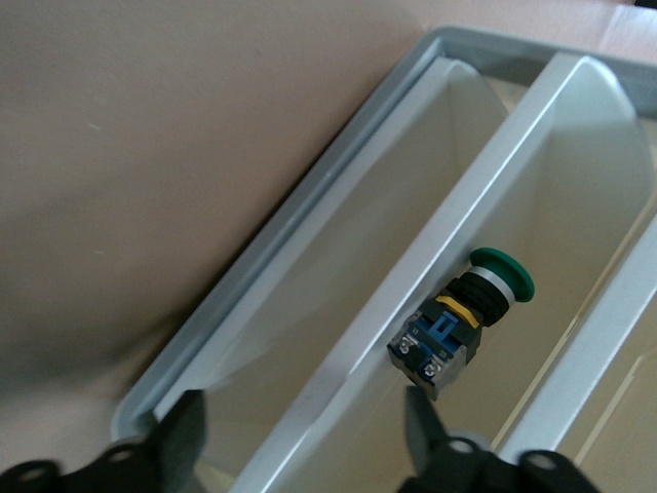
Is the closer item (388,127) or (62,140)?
(62,140)

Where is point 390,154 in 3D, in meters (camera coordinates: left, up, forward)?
(-0.032, 0.053, 0.217)

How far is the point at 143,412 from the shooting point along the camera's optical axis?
19.6 cm

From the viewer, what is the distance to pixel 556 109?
195mm

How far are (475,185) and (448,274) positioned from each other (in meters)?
0.04

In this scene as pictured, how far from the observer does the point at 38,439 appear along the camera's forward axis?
0.18 meters

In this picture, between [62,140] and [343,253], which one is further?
[343,253]

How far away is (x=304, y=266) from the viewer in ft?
0.68

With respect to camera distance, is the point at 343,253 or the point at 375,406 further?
the point at 343,253

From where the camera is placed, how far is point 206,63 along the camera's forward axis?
0.15 meters

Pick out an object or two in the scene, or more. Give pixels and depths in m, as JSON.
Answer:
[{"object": "green button", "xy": [466, 312], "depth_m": 0.182}]

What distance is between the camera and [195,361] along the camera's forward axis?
0.20 m

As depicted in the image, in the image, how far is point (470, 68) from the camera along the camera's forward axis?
8.80 inches

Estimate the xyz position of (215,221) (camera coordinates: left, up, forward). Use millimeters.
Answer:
(56, 14, 193)

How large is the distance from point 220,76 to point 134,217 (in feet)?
0.22

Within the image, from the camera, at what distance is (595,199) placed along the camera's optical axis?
0.23 metres

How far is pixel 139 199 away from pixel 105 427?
5.22 inches
